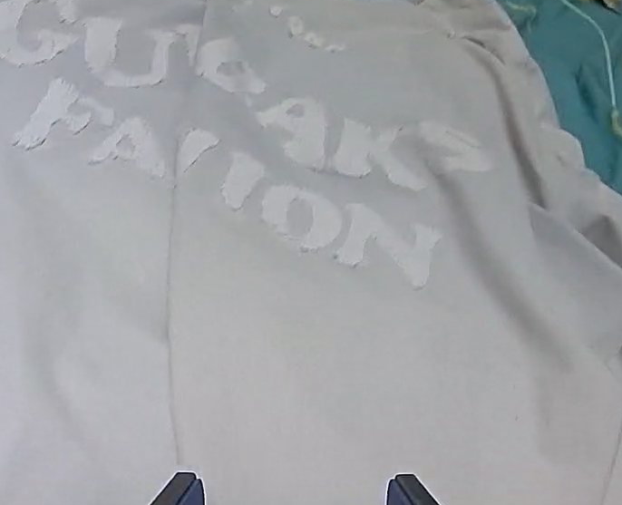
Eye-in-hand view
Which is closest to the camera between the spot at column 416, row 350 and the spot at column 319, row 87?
spot at column 416, row 350

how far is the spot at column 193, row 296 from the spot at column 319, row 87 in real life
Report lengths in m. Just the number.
0.160

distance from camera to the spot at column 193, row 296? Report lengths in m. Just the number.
0.268

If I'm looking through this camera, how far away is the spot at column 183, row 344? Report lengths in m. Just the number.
0.253

